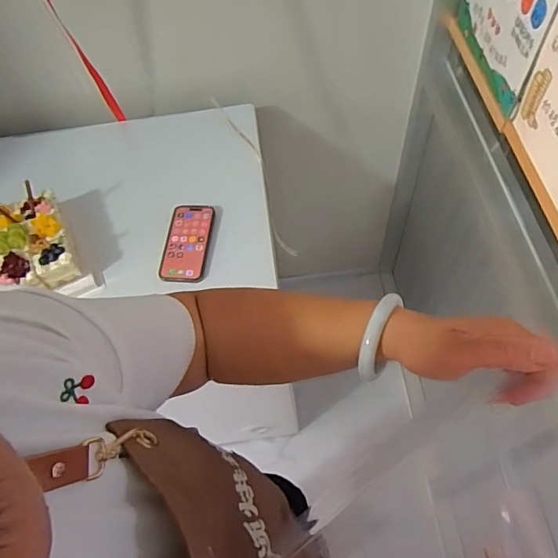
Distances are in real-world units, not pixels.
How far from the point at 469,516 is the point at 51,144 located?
1329 mm

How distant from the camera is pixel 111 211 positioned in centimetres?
91.0

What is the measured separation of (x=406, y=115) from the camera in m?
1.126

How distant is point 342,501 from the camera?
4.257 ft

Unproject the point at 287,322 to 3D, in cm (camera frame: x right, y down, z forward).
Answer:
(0.7, 3.9, 42.0)

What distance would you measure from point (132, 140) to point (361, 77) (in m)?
0.527

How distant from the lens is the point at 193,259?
0.828 m

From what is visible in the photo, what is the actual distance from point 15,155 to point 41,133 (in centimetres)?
7.4

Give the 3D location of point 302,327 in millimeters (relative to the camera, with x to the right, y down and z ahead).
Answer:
(20, 43, 415)

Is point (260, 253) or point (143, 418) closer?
point (143, 418)

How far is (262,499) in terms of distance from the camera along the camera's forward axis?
1.355ft

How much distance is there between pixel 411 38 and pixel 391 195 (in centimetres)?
41.1

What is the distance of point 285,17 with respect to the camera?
955 mm

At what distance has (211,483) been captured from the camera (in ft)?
1.179

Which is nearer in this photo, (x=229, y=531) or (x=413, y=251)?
(x=229, y=531)

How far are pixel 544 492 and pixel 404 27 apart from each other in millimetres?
916

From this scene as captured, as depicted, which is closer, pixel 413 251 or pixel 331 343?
pixel 331 343

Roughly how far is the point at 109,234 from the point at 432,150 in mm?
767

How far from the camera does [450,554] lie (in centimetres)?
113.7

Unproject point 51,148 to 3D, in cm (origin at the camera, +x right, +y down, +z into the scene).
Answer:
(-49.5, -28.4, 101.9)

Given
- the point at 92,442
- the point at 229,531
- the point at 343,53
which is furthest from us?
the point at 343,53

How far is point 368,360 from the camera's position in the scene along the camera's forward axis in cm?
39.5

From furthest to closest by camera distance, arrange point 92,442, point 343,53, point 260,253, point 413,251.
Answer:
point 413,251
point 343,53
point 260,253
point 92,442
